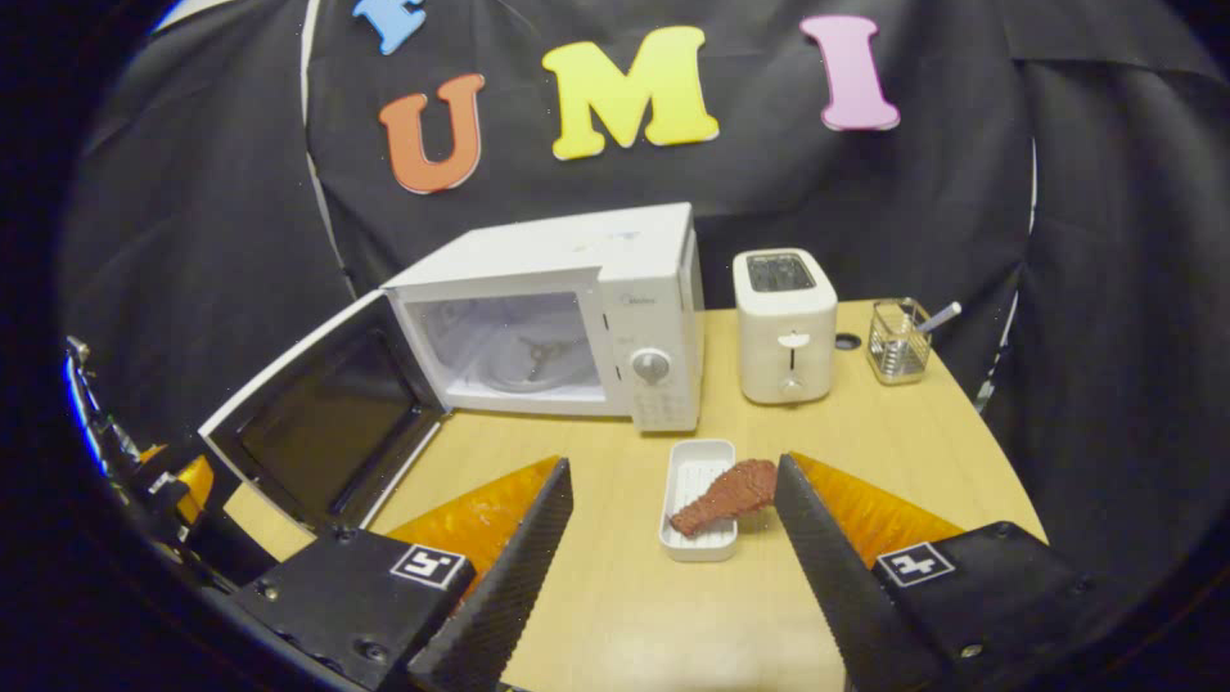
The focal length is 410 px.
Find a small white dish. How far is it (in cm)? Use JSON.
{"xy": [695, 473], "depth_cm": 42.2}
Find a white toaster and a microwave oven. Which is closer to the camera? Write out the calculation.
White toaster: at (785, 326), depth ≈ 47.2 cm
Microwave oven: at (552, 326), depth ≈ 67.9 cm
Depths: 47.2 < 67.9
Closer: white toaster
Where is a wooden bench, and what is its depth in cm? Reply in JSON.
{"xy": [654, 602], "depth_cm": 28.1}
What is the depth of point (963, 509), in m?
0.284
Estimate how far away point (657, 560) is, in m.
0.330
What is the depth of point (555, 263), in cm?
45.5
